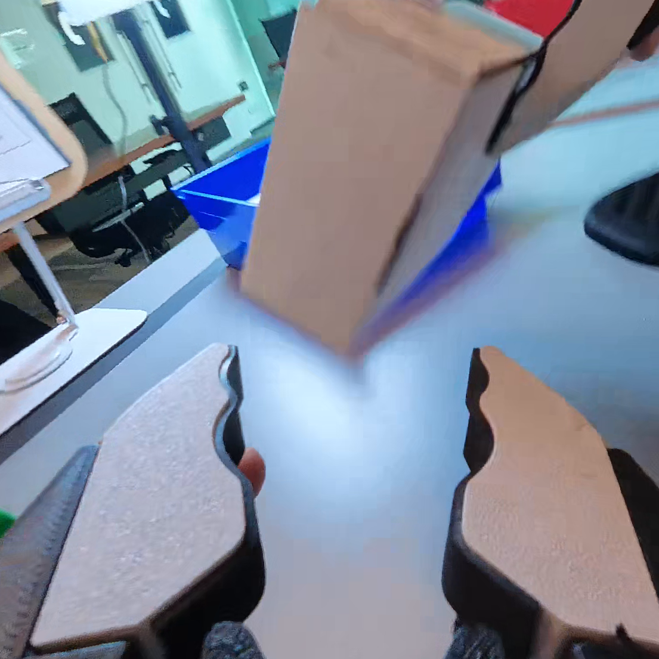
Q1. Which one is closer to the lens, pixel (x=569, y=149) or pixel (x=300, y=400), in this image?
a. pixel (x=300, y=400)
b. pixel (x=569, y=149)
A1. a

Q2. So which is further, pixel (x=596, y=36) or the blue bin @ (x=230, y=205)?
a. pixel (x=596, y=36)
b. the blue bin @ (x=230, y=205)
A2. b

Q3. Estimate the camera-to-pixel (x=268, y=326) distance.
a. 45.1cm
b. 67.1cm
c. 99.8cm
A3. a

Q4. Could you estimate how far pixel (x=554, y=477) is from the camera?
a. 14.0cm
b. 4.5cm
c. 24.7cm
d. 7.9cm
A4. d

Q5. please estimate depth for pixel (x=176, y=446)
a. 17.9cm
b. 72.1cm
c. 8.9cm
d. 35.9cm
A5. c

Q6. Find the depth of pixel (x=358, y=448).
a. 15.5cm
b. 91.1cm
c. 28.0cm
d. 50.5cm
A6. c

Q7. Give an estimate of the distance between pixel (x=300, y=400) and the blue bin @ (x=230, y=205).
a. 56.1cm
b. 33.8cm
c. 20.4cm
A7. c

